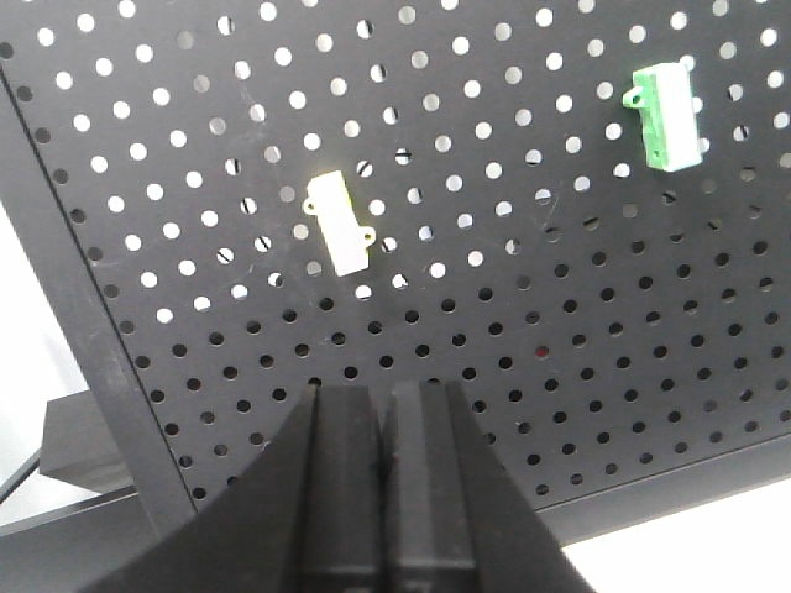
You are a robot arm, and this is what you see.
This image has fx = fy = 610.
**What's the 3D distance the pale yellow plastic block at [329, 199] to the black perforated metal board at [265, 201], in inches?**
Approximately 1.2 inches.

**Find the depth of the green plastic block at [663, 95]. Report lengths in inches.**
Approximately 8.4 inches.

